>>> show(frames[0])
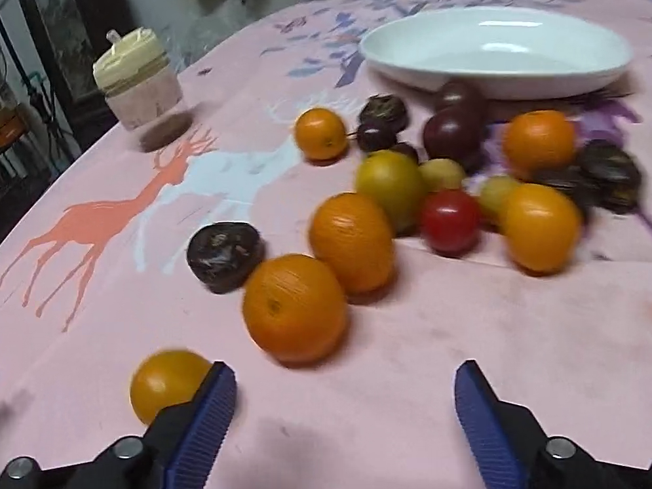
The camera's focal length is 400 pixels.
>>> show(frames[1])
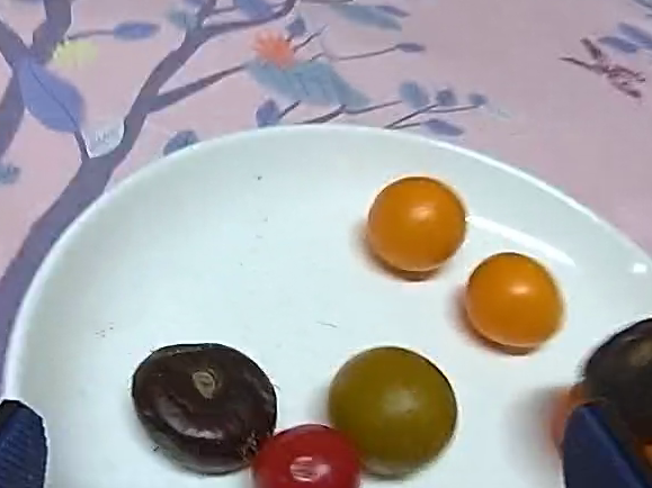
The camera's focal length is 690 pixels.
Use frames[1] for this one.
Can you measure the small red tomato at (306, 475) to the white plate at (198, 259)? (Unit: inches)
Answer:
4.0 inches
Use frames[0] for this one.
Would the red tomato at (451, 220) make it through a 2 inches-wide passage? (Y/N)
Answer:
Y
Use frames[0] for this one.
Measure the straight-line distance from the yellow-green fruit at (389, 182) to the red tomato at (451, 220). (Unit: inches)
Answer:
1.4 inches
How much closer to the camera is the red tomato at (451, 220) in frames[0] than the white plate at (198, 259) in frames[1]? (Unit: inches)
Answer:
2.8 inches
